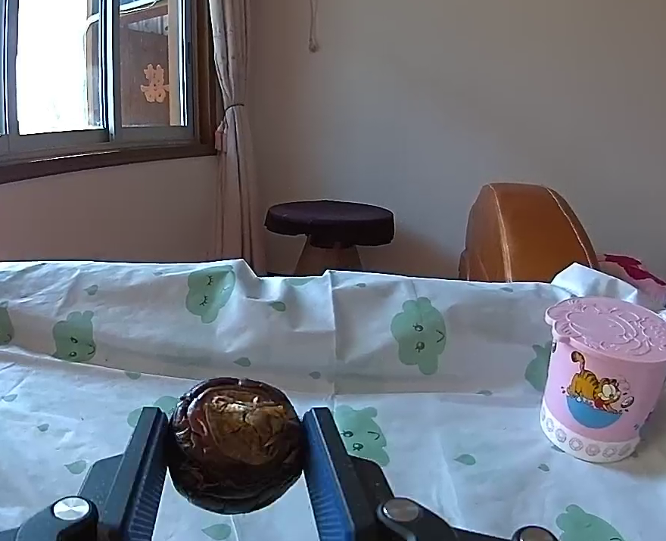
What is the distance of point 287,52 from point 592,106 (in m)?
1.664

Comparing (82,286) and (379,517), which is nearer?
(379,517)

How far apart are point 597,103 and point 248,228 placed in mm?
1983

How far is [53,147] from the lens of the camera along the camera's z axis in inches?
55.65

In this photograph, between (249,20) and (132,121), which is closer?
(132,121)

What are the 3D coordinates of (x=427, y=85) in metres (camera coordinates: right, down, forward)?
(0.525, -0.949, 2.248)

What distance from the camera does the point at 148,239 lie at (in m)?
1.894

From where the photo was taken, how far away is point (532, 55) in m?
2.043

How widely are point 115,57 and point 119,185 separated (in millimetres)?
559

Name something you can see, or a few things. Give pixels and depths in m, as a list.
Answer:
- pink lidded cartoon cup (605, 377): 0.244 m

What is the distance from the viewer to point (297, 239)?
2.334 metres

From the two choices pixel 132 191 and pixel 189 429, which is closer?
pixel 189 429

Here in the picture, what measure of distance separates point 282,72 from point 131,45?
2.930 ft

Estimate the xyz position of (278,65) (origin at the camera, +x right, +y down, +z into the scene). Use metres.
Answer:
(-0.262, -1.153, 2.424)

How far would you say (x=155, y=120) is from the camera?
204.2 cm

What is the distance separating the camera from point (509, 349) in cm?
35.8

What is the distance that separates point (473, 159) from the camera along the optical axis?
7.473ft

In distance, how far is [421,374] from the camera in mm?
344
